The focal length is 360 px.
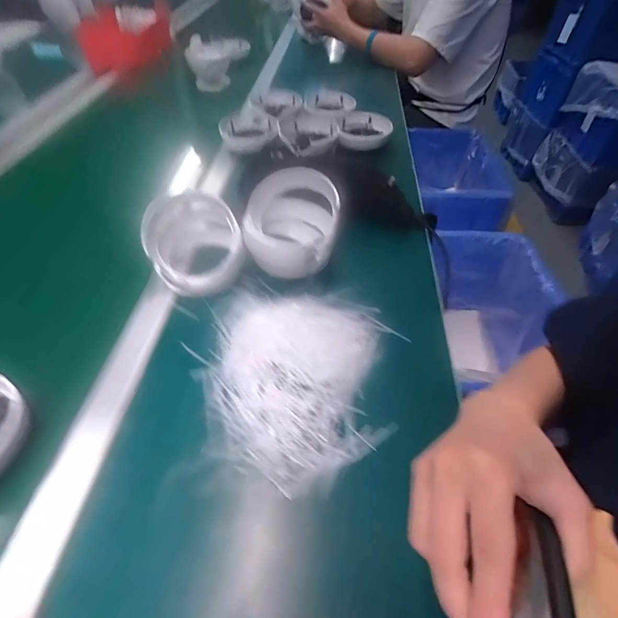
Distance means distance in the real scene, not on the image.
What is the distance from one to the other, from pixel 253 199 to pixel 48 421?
640mm

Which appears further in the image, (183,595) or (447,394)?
(447,394)

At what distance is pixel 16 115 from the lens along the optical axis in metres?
1.16

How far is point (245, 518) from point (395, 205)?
0.45 m

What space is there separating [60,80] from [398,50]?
3.610 feet

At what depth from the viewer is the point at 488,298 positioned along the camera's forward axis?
0.86 metres

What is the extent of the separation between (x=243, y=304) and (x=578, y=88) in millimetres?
1740

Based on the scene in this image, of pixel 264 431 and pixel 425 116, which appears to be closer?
pixel 264 431

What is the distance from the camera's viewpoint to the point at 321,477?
0.33m

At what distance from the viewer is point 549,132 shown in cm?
160.3

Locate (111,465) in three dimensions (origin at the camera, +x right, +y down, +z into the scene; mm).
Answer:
(-182, 144, 329)

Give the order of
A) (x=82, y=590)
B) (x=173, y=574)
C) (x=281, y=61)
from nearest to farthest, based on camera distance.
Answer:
(x=82, y=590) < (x=173, y=574) < (x=281, y=61)

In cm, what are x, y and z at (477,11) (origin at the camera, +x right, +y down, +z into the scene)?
(42.6, -75.4, 90.5)

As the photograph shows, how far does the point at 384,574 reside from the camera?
12.47 inches

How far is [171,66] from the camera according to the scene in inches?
42.71

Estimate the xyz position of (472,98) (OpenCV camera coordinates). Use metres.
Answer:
(0.535, -0.691, 1.170)

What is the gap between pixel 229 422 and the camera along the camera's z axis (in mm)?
359

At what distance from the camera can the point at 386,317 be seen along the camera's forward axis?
45.1cm

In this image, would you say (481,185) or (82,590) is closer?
(82,590)

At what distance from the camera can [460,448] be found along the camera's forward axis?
0.628 ft

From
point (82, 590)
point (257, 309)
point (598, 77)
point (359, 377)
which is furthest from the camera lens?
point (598, 77)

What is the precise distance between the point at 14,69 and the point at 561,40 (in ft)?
6.56

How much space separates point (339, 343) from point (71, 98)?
1408 mm
